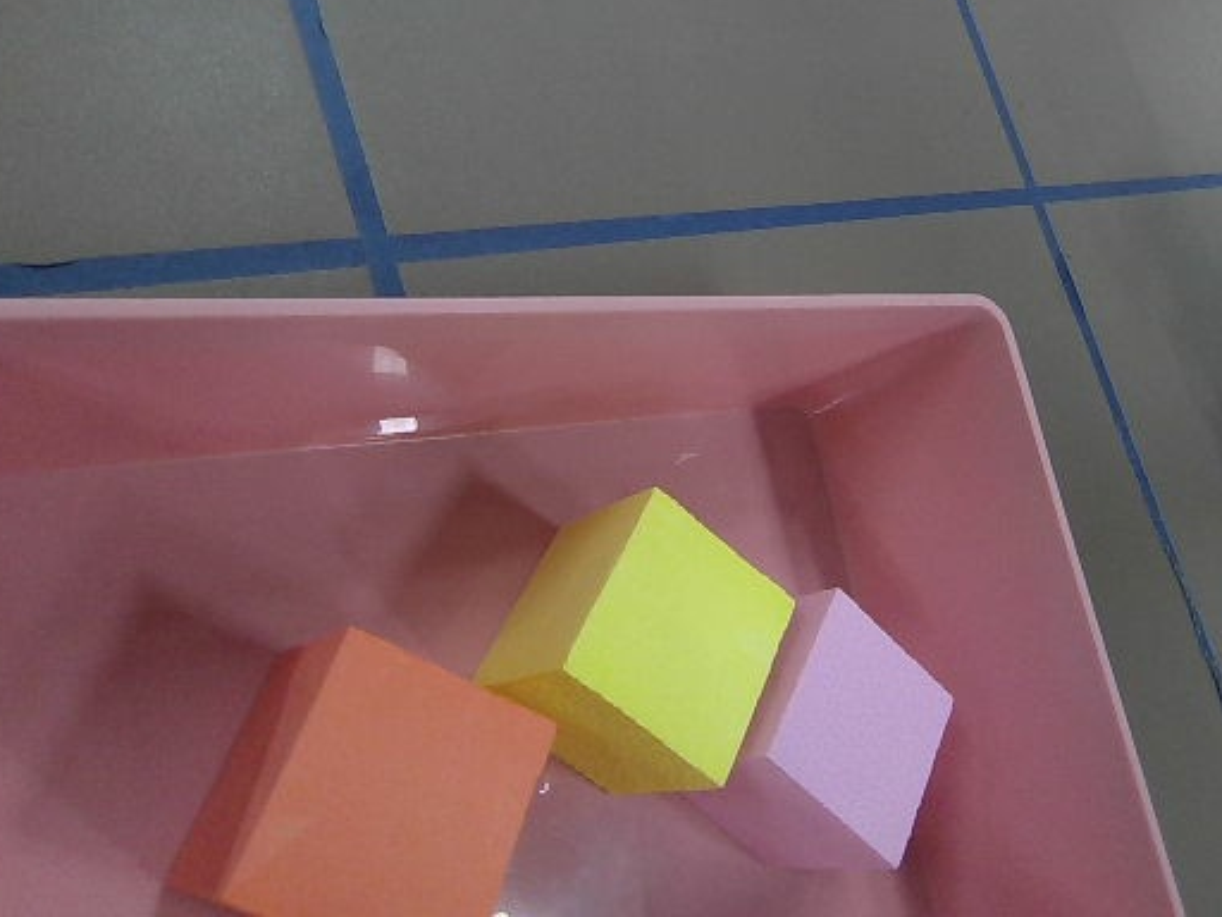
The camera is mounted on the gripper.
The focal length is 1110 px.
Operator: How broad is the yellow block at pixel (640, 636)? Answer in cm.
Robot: about 8.0cm
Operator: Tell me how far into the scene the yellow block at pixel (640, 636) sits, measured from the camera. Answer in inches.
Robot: about 12.3in
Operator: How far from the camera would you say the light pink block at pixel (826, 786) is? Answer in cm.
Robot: about 33.0cm
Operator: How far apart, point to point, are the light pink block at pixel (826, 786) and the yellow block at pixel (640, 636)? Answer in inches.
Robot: about 3.0in
